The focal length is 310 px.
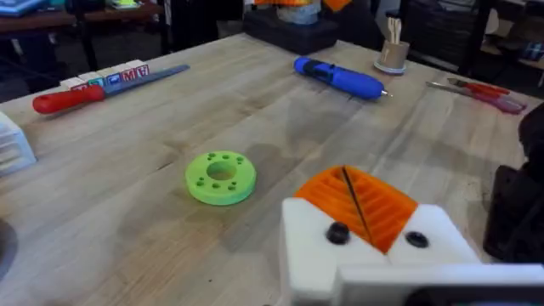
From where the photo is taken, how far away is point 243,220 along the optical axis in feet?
1.184

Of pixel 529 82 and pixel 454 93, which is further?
pixel 529 82

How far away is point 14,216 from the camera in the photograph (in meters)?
0.337

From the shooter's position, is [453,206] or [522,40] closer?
[453,206]

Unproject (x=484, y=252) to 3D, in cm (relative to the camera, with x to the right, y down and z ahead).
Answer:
(24.9, 11.1, 35.8)

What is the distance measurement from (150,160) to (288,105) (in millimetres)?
277

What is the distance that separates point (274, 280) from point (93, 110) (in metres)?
0.415

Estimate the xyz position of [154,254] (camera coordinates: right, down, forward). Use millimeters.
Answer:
(-117, 100, 315)

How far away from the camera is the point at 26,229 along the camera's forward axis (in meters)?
0.325

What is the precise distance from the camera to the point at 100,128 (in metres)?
0.477

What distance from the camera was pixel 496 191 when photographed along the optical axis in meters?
0.415

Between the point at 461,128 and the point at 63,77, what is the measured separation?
1.552 metres

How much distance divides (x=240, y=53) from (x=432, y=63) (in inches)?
47.24

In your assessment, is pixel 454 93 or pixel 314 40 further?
pixel 314 40

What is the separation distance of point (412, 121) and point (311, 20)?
0.425 m

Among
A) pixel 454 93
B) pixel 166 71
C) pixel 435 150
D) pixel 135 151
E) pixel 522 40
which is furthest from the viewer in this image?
pixel 522 40

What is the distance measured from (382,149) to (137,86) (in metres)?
0.466

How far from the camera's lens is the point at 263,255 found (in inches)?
12.84

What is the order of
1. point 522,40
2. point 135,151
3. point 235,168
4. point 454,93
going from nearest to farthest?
point 235,168 < point 135,151 < point 454,93 < point 522,40

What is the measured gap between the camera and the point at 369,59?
840 mm

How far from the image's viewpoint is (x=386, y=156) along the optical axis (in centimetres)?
48.8

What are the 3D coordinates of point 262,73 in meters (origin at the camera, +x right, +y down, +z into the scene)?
(-0.017, -0.187, 0.700)

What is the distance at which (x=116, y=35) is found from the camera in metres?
3.311
